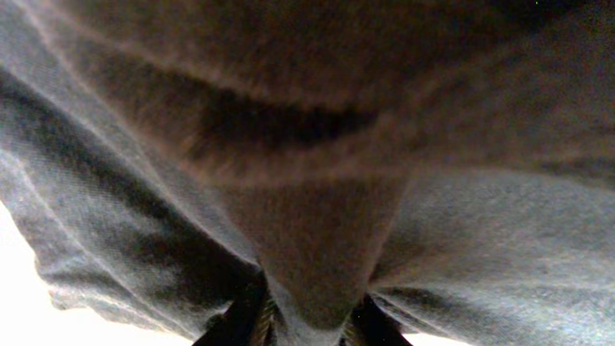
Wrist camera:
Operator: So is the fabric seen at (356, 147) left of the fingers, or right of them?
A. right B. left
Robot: A.
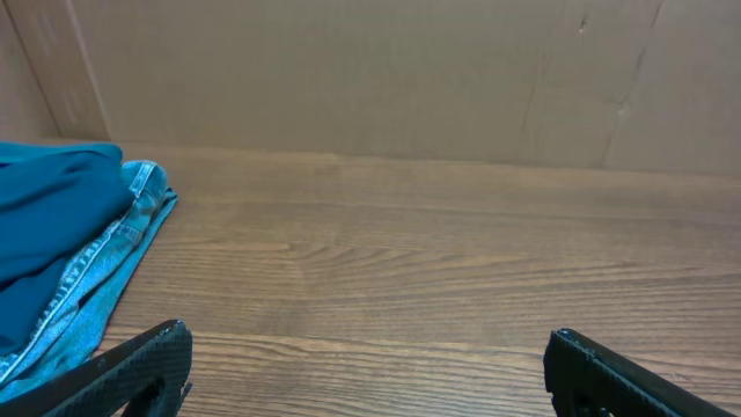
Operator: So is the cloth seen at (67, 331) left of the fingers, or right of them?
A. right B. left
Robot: B.
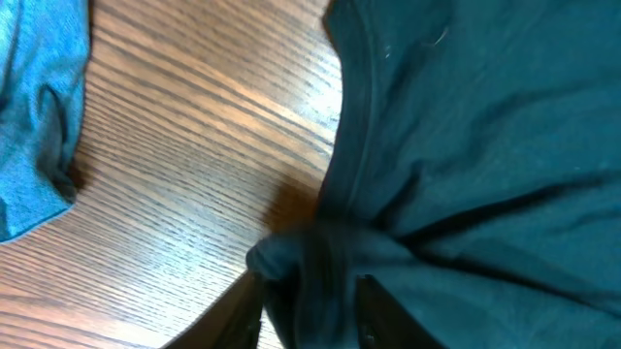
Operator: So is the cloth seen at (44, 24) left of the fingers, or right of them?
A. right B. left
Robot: B.
